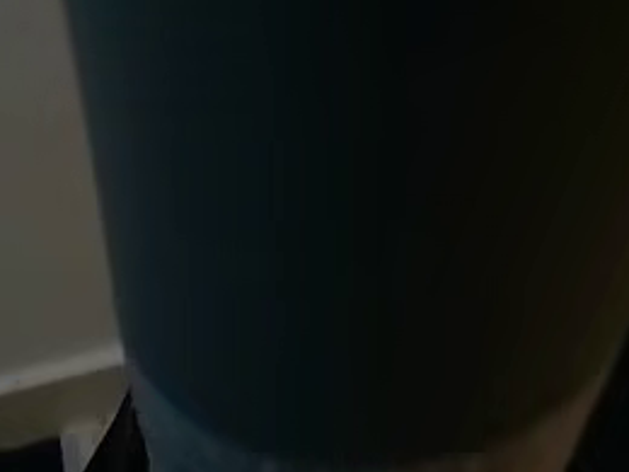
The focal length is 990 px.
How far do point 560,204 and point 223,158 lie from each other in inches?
0.66

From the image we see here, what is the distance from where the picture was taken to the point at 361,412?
0.181 feet

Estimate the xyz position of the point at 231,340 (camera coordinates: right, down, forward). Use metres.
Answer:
(-0.005, 0.006, 0.055)

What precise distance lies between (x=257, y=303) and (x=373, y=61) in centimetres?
1.6

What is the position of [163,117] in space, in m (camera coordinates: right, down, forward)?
(-0.008, -0.006, 0.049)

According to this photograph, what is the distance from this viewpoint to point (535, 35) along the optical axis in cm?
4.4

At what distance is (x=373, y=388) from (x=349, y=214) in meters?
0.012

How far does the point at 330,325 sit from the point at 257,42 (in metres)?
0.016

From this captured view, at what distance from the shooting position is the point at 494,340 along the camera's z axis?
0.053 metres

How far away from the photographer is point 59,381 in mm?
890

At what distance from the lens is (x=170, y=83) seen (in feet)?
0.156

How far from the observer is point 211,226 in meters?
0.051

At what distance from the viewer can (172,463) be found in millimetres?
60

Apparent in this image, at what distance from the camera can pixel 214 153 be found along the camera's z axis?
0.048m

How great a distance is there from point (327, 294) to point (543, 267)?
11 mm

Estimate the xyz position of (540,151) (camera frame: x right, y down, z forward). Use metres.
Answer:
(0.011, -0.004, 0.046)

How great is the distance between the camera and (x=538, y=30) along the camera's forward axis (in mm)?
43
